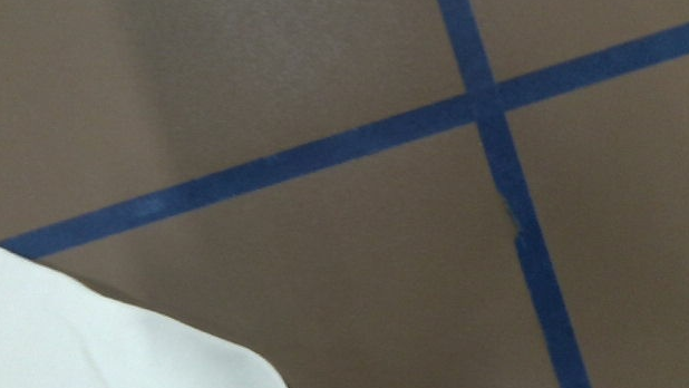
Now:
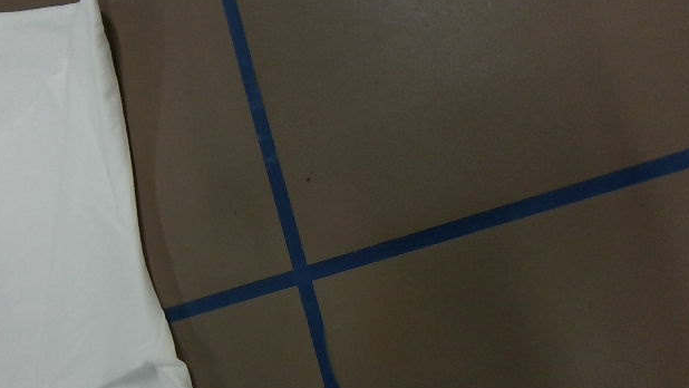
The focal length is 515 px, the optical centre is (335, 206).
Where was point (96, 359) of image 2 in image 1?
out of view
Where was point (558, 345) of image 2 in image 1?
out of view
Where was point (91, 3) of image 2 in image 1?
out of view
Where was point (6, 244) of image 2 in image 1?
out of view
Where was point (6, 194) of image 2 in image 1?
out of view
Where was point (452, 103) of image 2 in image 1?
out of view
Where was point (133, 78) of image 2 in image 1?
out of view
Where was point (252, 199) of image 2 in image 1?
out of view
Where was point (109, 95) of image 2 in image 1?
out of view
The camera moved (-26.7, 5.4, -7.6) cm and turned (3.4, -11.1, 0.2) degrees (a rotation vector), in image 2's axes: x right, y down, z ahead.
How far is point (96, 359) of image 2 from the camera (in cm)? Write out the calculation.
In image 1: out of view, so can't triangulate
Depth ≈ 35.0 cm
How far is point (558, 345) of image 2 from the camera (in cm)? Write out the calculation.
In image 1: out of view, so can't triangulate
Depth ≈ 28.7 cm
